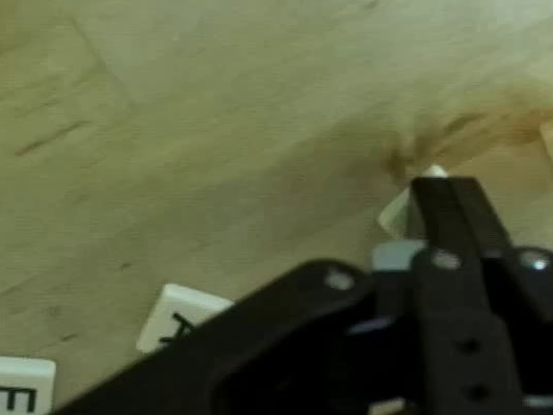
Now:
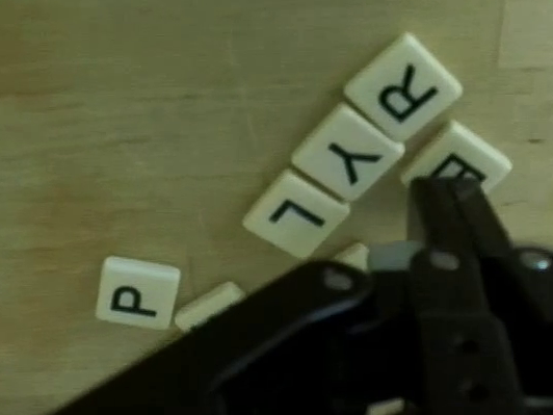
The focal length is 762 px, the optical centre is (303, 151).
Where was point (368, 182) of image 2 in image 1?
out of view
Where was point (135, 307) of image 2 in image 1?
out of view
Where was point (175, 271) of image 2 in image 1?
out of view
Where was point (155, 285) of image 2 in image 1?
out of view
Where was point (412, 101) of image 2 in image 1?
out of view
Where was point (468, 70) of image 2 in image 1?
out of view
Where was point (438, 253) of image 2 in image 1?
on the gripper
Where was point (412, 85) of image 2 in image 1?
out of view
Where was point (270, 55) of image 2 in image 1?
out of view
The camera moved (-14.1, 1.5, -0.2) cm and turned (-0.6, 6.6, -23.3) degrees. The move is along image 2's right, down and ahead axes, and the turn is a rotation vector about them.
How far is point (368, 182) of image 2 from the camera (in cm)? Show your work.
Same point in image 1: out of view, so can't triangulate
Estimated depth ≈ 17.4 cm
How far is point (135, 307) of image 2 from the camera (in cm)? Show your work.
Same point in image 1: out of view, so can't triangulate
Estimated depth ≈ 19.1 cm
